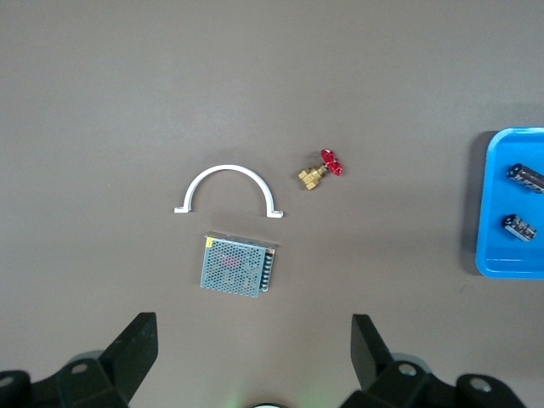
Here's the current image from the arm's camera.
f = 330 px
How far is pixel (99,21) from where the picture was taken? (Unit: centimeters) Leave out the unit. 57.6
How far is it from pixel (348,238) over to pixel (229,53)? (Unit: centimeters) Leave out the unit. 39.7
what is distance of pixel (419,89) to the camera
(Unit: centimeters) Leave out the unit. 56.5
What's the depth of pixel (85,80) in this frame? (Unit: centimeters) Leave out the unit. 59.5
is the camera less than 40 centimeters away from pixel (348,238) No
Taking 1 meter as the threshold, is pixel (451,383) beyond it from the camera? No
